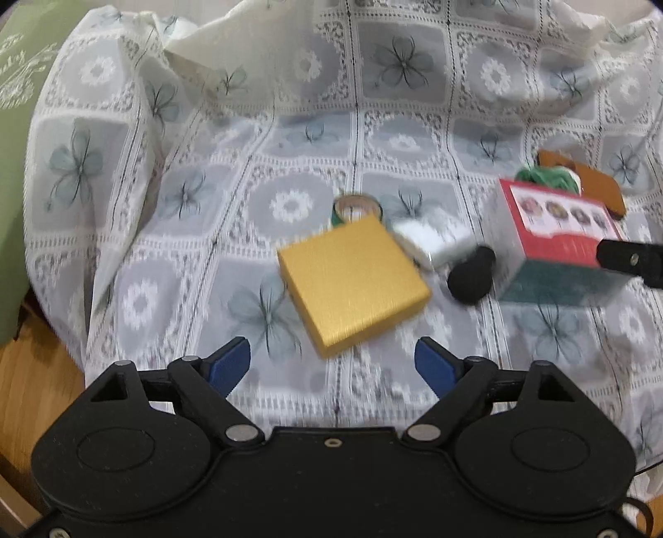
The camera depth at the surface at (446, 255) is 234 millimeters.
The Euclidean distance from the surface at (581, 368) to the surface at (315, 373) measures 220 millimeters.
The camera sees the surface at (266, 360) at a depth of 209 millimeters.
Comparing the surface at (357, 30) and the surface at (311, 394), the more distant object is the surface at (357, 30).
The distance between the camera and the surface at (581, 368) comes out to 187 millimeters.
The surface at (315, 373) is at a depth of 204 millimeters.
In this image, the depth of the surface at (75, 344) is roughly 218 millimeters.
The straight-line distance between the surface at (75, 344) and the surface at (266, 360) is 207 millimeters.
